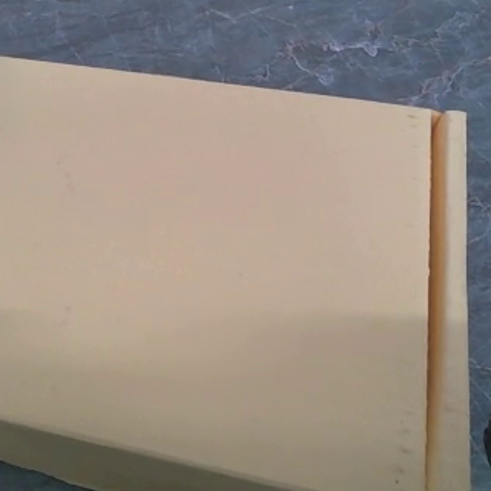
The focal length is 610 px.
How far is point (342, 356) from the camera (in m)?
0.12
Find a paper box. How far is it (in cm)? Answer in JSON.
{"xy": [157, 290], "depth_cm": 13.4}
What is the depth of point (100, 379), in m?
0.12
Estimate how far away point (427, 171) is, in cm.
14.9
